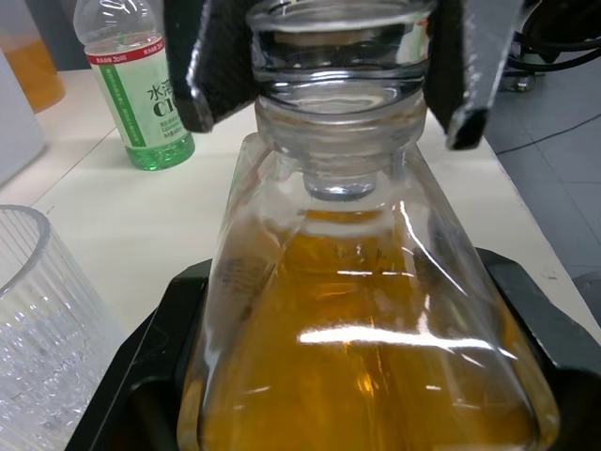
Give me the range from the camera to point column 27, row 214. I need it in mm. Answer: 131 mm
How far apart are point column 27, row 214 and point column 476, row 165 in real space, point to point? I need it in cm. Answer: 28.7 cm
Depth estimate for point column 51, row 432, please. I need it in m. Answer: 0.132 m
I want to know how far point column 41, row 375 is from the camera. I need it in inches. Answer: 4.8 in
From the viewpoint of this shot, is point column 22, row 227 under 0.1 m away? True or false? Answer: false
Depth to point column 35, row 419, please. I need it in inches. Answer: 4.9 in
